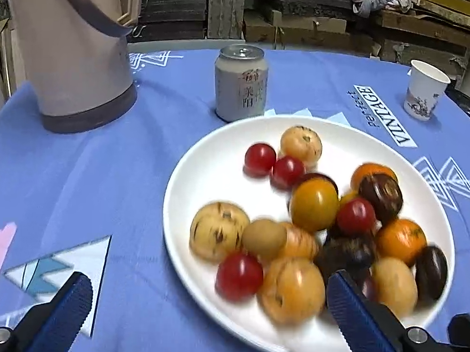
Nudging the beige thermos jug so it sits further from the image's vertical centre line means moving it which way, left or right?
Answer:
left
Which direction, right or left from the camera's perspective, does the paper cup travel if someone pushes it directly toward the beige thermos jug?
Answer:
left
Does moving the red tomato located at [239, 274] rightward, as the camera sees it, eat into the gap between it and the paper cup?
Answer:
yes
Suppose the image is mirrored top-to-bottom; is the beige thermos jug then positioned higher in it than the paper cup?
Answer:
no
If you pan a magnifier upward starting at the photo's bottom edge, which of the beige thermos jug or the paper cup does it pass over first?
Answer:
the paper cup
